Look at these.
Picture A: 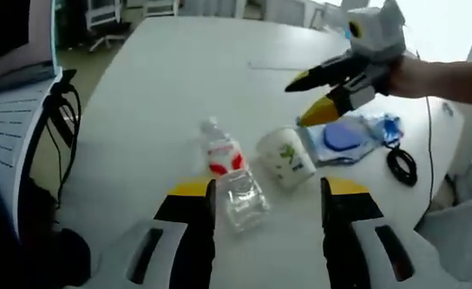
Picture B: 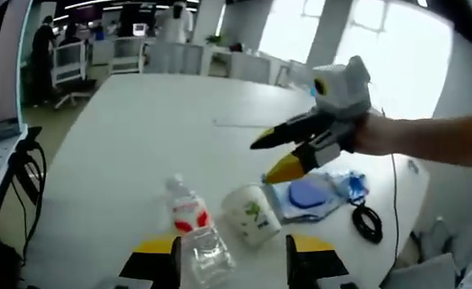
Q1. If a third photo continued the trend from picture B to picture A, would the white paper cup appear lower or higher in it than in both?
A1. Higher.

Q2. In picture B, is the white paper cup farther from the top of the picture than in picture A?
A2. Yes.

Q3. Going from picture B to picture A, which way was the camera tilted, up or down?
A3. Down.

